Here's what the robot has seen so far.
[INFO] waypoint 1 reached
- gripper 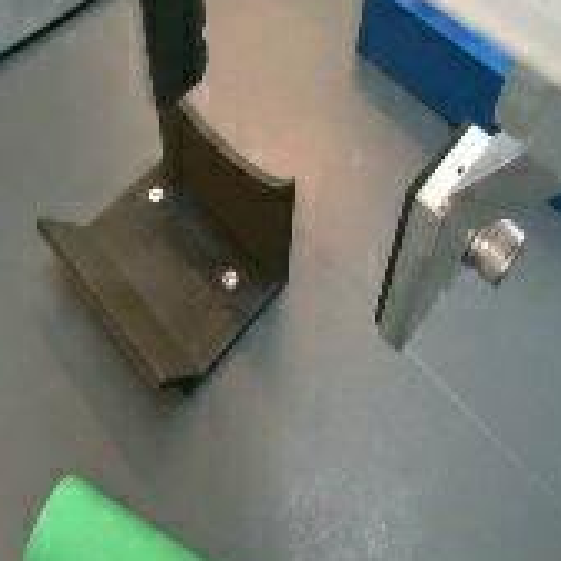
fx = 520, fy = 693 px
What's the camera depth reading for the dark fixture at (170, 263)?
340mm
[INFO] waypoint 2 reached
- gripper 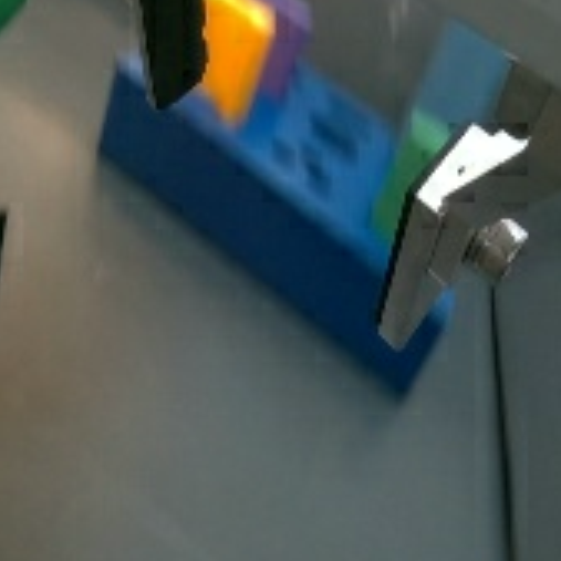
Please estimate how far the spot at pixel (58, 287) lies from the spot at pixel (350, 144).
255mm
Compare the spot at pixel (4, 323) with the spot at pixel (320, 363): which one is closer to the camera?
the spot at pixel (4, 323)
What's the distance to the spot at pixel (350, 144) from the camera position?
420mm
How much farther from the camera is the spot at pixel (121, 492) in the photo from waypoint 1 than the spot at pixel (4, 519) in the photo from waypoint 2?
118mm
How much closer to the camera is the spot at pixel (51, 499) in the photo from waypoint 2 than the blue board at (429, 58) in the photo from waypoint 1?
228mm
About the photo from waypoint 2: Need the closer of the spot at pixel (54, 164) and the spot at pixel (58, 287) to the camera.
the spot at pixel (58, 287)
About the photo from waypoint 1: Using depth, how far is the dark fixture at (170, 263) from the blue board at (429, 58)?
231mm
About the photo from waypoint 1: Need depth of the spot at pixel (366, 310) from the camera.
340mm
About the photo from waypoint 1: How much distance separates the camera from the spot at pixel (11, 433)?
292mm
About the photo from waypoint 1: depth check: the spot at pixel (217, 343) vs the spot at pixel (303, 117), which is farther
the spot at pixel (303, 117)
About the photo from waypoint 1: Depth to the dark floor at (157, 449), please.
294mm
